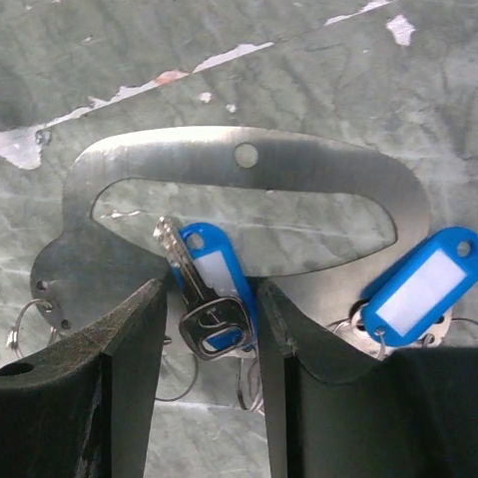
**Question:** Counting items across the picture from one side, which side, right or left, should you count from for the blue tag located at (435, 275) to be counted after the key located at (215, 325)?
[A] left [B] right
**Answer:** A

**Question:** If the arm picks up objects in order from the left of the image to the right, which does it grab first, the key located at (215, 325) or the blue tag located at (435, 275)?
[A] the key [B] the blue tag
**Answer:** A

